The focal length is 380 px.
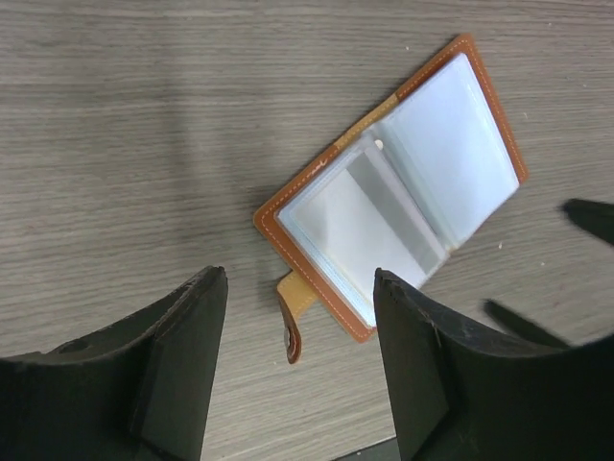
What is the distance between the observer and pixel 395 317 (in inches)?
4.48

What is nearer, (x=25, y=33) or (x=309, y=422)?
(x=25, y=33)

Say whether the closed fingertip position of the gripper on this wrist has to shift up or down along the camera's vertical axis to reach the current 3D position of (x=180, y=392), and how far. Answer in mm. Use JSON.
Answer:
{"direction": "down", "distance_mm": 22}

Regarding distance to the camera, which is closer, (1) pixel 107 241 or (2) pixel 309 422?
(1) pixel 107 241

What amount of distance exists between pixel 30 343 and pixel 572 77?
34.6 cm

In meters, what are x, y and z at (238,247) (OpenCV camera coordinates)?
(-0.035, 0.007, 0.191)

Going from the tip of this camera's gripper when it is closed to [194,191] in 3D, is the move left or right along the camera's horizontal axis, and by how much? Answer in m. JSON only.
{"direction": "left", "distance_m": 0.050}

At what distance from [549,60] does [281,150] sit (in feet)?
0.616

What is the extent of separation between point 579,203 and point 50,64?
224 mm

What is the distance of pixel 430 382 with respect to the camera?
0.085 meters

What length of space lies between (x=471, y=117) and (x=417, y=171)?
0.044 metres

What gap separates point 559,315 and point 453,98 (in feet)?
0.687

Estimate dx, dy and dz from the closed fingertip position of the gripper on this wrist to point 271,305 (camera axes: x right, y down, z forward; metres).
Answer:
(-0.017, 0.021, 0.055)

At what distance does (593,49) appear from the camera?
0.250 m

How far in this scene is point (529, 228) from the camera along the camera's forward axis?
10.42 inches

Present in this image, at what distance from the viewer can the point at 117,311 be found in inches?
6.93

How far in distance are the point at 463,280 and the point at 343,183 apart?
0.115 m

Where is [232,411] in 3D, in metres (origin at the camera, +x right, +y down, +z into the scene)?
(-0.042, 0.100, 0.210)

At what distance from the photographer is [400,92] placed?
202 mm

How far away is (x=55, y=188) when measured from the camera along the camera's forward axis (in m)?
0.156

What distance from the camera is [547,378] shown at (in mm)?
46

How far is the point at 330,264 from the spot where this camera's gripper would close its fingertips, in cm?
6.3

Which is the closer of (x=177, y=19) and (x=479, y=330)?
(x=479, y=330)

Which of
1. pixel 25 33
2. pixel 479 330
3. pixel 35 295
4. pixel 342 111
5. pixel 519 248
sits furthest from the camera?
pixel 519 248

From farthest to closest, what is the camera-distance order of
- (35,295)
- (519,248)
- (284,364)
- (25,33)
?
1. (519,248)
2. (284,364)
3. (35,295)
4. (25,33)

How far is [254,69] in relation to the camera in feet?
0.573

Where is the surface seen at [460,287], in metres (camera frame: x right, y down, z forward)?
(0.102, 0.037, 0.253)
